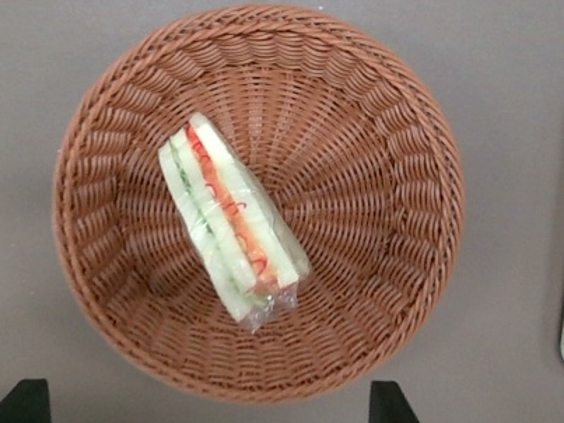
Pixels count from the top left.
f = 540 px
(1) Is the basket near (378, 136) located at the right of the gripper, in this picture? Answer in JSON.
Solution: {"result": true}
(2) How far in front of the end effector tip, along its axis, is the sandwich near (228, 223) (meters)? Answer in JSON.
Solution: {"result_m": 0.185}
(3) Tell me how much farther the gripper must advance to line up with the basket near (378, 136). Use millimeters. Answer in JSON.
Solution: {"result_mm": 266}
